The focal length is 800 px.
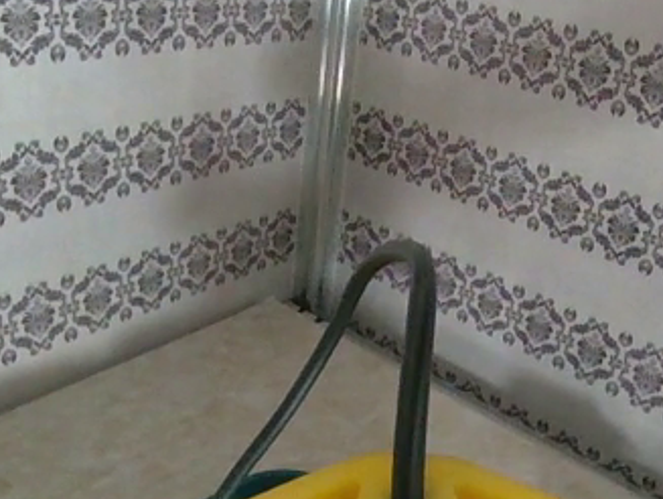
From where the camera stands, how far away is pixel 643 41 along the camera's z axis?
2.123ft

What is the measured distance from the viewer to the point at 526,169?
30.05 inches

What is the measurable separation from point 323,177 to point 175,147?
0.656 feet

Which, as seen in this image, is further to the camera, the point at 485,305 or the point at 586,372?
the point at 485,305

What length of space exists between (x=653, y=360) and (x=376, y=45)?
42.7cm

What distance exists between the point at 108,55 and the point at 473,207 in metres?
0.381

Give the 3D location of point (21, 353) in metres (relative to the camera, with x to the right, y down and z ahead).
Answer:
(-0.277, 0.093, 0.746)

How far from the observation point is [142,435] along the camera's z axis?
720mm

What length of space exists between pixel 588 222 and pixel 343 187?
12.23 inches

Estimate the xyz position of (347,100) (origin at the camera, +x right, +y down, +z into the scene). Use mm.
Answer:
(19, -168, 895)

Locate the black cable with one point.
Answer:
(410, 364)

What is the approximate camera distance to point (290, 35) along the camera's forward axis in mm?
842

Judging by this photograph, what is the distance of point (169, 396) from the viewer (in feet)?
2.529

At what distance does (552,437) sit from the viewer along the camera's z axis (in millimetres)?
826

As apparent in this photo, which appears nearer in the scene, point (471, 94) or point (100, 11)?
point (100, 11)

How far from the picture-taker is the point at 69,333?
77.7cm

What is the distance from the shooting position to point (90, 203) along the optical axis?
29.29 inches

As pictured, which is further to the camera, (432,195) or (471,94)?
(432,195)
